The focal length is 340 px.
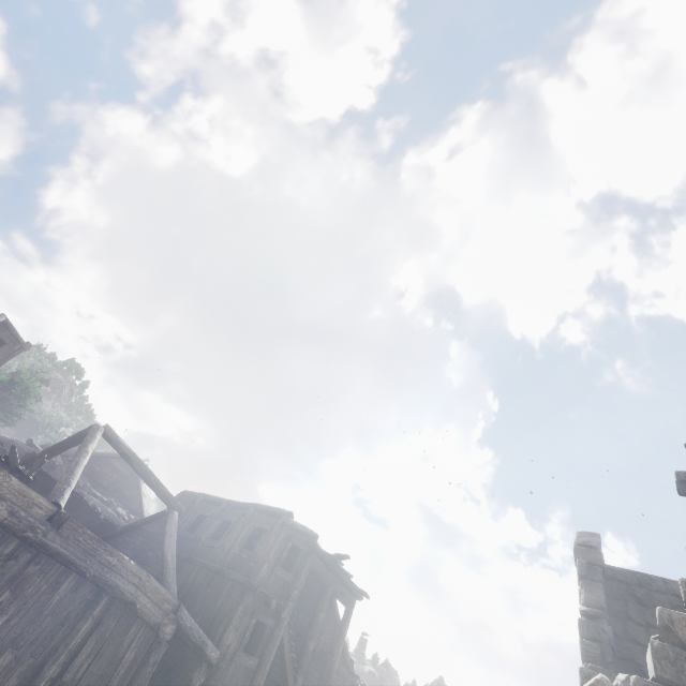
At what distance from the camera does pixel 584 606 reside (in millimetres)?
7496

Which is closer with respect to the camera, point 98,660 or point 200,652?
point 98,660

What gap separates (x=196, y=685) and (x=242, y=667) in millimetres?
2193

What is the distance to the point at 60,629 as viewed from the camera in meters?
8.30

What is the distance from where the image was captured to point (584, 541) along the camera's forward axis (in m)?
8.53

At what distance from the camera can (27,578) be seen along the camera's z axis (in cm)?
803

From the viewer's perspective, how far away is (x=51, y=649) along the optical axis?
813 centimetres

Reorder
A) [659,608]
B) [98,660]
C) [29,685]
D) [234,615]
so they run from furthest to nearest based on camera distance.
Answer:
1. [234,615]
2. [98,660]
3. [29,685]
4. [659,608]

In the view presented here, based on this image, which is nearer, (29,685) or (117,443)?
(29,685)

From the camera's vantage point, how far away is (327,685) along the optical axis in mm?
15203

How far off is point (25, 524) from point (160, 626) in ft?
15.7

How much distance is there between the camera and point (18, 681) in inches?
301

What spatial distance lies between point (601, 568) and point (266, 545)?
11.6 m

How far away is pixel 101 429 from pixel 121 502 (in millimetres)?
16699

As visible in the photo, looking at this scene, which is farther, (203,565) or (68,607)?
(203,565)

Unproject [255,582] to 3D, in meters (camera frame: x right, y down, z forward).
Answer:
(-3.32, 9.10, 13.03)

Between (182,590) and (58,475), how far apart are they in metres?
12.9

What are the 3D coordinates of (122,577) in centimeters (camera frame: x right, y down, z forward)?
(-610, 648, 949)

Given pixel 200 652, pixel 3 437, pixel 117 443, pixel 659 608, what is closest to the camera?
pixel 659 608

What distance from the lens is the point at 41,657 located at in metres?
7.97

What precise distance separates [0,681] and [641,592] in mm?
14922

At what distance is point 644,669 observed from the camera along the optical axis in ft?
24.8

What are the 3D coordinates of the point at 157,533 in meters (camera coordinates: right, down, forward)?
(-7.60, 7.77, 14.02)
